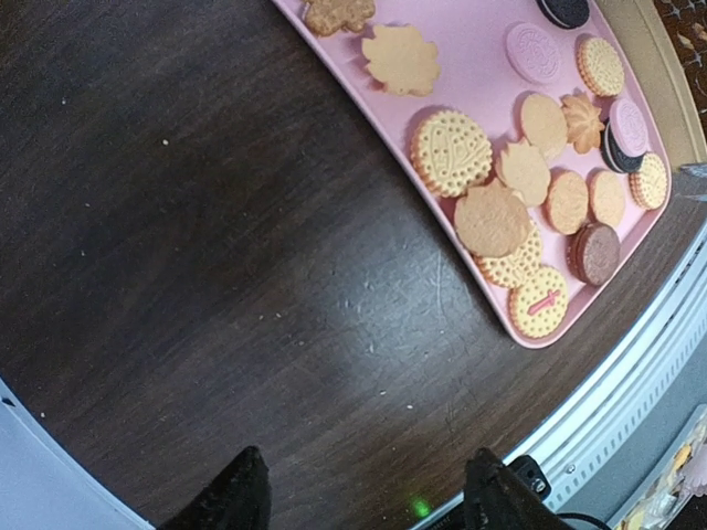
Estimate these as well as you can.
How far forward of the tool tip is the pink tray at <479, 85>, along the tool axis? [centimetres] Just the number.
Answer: 16.2
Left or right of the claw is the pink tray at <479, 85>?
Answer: right
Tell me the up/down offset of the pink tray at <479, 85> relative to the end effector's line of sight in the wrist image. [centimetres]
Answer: 11.0 up
